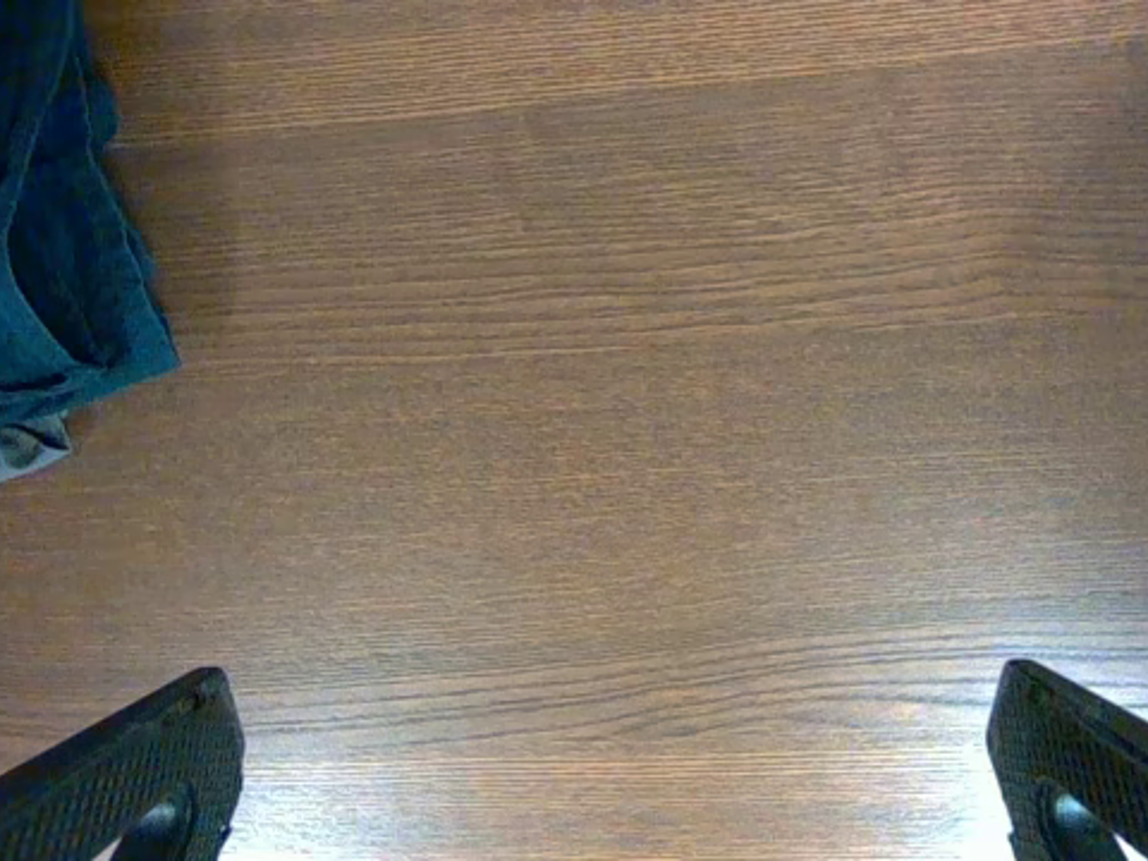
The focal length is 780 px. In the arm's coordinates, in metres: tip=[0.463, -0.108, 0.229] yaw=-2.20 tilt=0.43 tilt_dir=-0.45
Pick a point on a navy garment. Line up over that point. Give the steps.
Navy garment: at (5, 333)
Spot straight below the gripper: (661, 492)
Gap right in the picture ≈ -0.243 m
Gap up in the picture ≈ 0.060 m
Picture right, in the arm's axes = (cos(yaw), sin(yaw)) = (cos(-2.20), sin(-2.20)) = (-0.589, -0.808)
Picture up, in the arm's axes = (-sin(yaw), cos(yaw)) = (0.808, -0.589)
Move = gap right * picture right + gap up * picture up = -0.243 * (-0.589, -0.808) + 0.060 * (0.808, -0.589) = (0.192, 0.161) m
New position = tip + move = (0.463, -0.108) + (0.192, 0.161) = (0.655, 0.053) m
Distance to move = sqrt(0.192^2 + 0.161^2) = 0.251 m
Lined up to begin with (within 0.02 m)? 0.251 >= 0.02, so no
